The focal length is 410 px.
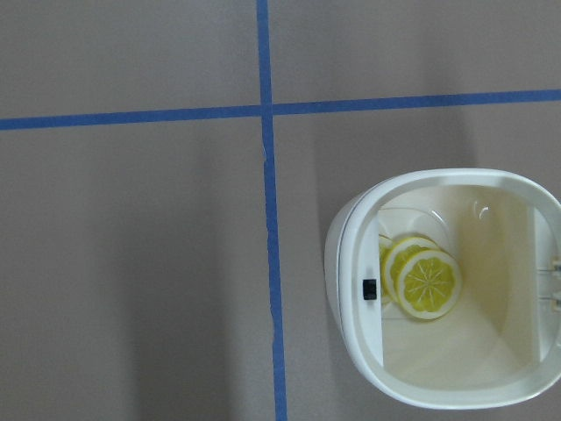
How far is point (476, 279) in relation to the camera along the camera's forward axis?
0.340m

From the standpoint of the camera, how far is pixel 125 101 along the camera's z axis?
36.2cm

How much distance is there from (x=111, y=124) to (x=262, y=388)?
0.269 m

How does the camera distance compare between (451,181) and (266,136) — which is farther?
(266,136)

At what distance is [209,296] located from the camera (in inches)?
14.09

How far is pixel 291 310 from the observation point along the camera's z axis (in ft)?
1.173

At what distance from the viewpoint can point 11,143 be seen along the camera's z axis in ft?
1.186

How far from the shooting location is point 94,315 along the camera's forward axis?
357 mm

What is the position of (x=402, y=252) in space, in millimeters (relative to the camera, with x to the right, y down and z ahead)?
(104, 37, 347)

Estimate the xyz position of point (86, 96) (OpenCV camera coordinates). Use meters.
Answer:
(-0.175, -0.100, 0.362)

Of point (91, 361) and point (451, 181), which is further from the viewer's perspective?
point (91, 361)

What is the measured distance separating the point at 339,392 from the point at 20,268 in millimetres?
302

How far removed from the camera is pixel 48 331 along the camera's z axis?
35.7 cm

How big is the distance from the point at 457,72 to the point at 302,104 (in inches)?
5.56

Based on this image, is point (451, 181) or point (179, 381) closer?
point (451, 181)

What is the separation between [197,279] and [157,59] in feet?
0.656

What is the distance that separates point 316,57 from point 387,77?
0.066 m

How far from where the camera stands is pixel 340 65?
0.363 metres

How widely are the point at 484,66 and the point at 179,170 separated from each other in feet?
0.947

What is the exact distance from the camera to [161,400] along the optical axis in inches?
13.99

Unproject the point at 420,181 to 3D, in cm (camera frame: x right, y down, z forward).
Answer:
(7.6, -1.5, 22.1)
